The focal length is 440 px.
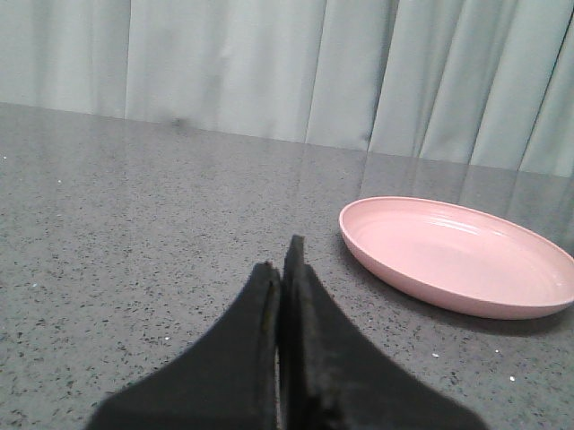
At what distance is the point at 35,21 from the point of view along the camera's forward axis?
2.374 feet

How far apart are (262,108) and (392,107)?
9.05 inches

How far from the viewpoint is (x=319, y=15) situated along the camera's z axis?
0.724m

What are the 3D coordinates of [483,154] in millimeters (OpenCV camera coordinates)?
(361, -75, 815)

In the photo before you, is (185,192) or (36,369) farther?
(185,192)

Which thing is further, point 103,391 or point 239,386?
point 103,391

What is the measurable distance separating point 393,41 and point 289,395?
735 mm

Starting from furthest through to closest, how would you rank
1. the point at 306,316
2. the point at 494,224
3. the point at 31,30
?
the point at 31,30 > the point at 494,224 > the point at 306,316

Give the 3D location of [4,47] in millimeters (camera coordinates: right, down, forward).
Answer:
(-472, -247, 737)

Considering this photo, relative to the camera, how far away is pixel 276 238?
15.57 inches

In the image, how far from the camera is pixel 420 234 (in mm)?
439

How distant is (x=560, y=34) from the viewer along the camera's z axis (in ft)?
2.434

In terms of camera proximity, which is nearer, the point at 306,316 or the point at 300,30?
the point at 306,316

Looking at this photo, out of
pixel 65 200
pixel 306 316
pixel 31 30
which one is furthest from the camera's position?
pixel 31 30

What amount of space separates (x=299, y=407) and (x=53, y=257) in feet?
0.970

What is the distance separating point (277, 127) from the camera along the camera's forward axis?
79.2 centimetres

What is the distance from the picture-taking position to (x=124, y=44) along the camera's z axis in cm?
73.8

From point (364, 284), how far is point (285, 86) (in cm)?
50.4

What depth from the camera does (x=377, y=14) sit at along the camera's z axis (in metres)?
0.726

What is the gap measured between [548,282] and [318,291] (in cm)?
33.7

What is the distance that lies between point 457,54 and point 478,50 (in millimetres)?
38

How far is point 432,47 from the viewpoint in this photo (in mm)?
750

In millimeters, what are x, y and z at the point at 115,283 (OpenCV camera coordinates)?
(-115, 59, 296)
